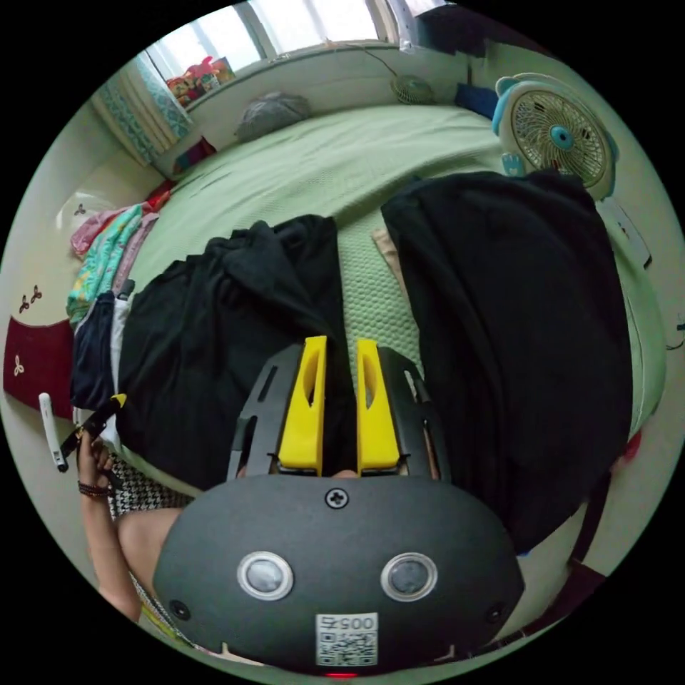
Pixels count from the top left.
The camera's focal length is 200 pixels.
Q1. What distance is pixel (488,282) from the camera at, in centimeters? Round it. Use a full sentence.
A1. Along the camera's viewing axis, pixel (488,282) is 10 centimeters out.

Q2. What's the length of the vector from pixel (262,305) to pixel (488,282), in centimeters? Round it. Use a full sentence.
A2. The actual distance between pixel (262,305) and pixel (488,282) is close to 21 centimeters.

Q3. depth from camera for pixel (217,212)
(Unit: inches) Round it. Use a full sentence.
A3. The estimated depth of pixel (217,212) from the camera is 14 inches.

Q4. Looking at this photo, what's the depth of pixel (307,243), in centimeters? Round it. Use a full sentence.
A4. Seen from the camera, pixel (307,243) lies at a depth of 22 centimeters.

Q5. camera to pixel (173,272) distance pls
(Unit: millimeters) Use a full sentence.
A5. From the lens, pixel (173,272) is about 301 millimeters away.

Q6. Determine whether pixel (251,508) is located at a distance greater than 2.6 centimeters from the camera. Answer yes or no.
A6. Yes.

